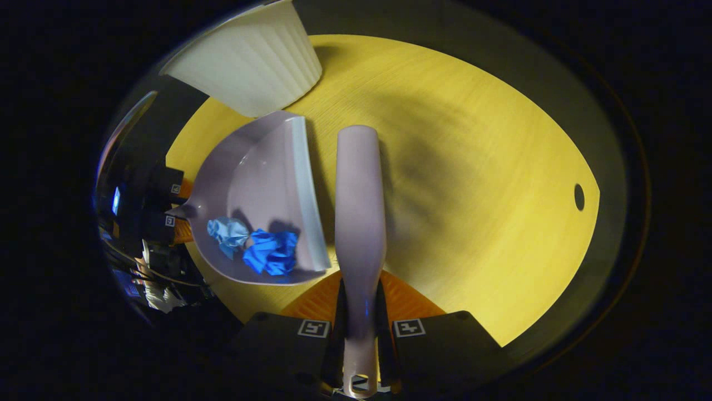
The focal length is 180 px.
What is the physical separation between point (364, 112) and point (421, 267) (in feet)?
0.645

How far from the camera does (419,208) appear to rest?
159 mm

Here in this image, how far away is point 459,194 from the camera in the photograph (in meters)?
0.154

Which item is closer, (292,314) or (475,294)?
(292,314)

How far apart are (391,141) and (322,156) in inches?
2.91

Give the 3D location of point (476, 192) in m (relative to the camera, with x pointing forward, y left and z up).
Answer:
(0.151, -0.122, 0.014)

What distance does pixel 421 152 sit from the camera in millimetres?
163

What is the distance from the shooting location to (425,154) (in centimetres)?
16.2

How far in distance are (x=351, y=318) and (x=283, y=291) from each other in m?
0.135

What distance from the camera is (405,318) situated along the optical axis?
0.073 meters

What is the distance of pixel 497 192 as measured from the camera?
0.147 meters

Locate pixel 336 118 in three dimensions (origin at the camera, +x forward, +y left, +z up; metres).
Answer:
(0.182, 0.024, 0.113)

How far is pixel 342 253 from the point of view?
99 mm

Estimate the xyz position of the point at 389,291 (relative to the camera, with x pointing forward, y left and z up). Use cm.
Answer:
(10.0, -2.1, -6.3)

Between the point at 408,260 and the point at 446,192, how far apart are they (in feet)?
0.273

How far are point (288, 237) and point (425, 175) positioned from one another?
0.474 feet

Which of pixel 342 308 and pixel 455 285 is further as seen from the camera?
pixel 455 285

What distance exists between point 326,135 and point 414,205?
12.7 cm

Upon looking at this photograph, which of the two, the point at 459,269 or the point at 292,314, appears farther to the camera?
the point at 459,269

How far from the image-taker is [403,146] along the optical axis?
0.545 ft

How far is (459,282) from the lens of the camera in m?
0.146
